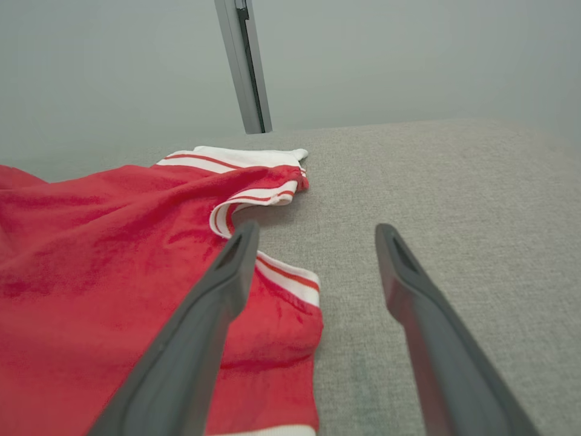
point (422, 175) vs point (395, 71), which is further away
point (395, 71)
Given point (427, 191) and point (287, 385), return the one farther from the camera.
point (427, 191)
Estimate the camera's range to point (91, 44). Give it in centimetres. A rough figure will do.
61 cm
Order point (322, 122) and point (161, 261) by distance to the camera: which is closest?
point (161, 261)
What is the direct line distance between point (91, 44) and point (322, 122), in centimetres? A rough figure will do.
49 cm
